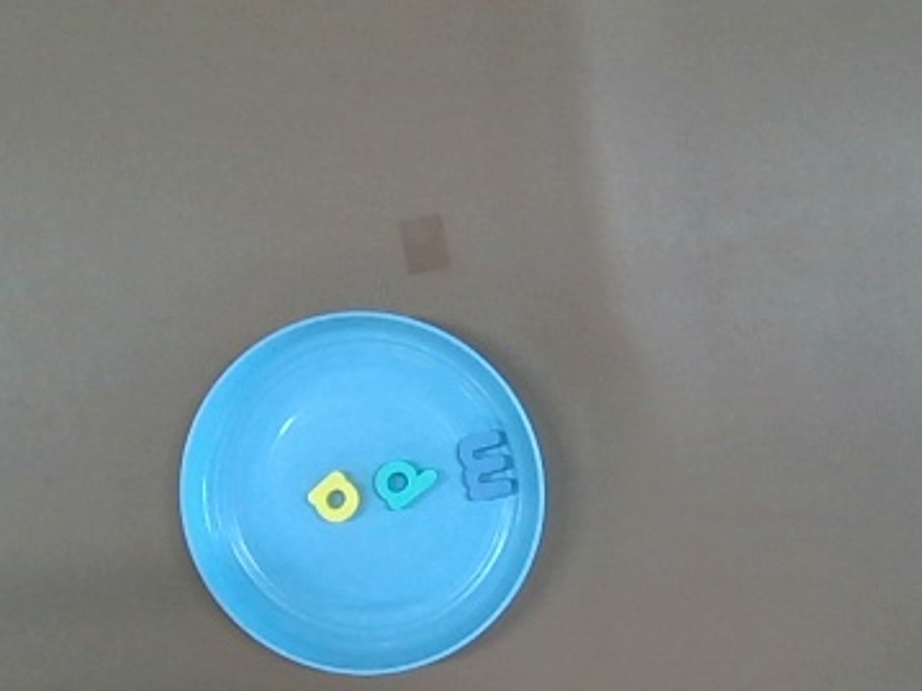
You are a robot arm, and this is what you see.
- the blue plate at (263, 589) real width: 198 millimetres
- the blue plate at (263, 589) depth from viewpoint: 560 millimetres
